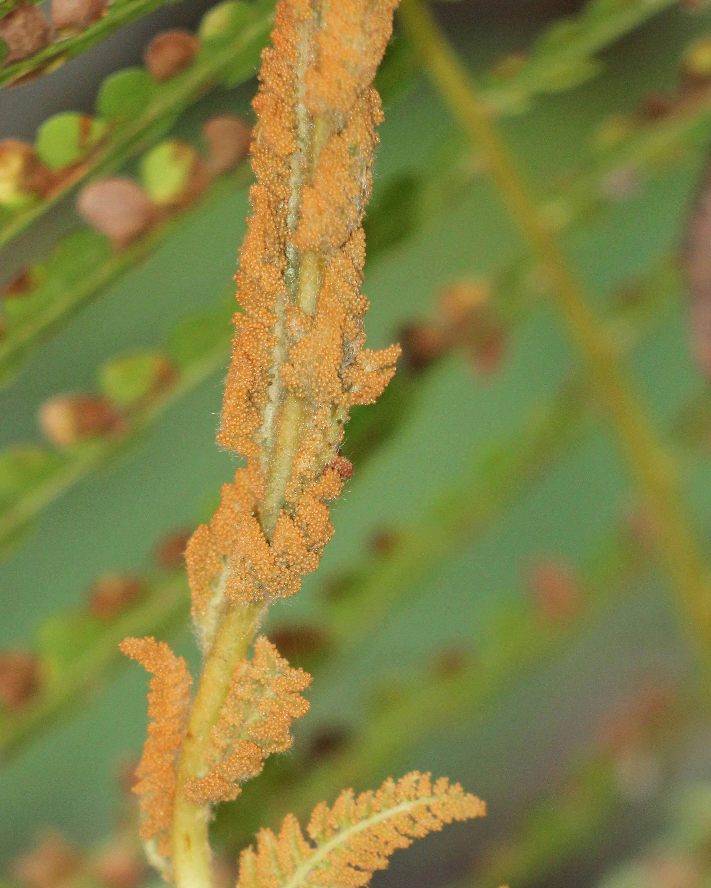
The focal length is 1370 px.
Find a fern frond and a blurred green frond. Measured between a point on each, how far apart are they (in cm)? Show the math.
Fern frond: at (160, 735), depth: about 11.4 cm
Blurred green frond: at (439, 695), depth: about 18.6 cm
Offset across the image: about 2.9 cm
Depth offset = 18.6 - 11.4 = 7.2 cm
Distance = sqrt(offset across the image^2 + depth offset^2) = sqrt(2.9^2 + 7.2^2) = 7.8 cm
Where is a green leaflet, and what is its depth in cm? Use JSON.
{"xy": [67, 139], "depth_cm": 12.5}
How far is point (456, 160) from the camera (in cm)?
15.7
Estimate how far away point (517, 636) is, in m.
0.190
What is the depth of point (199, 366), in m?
0.153
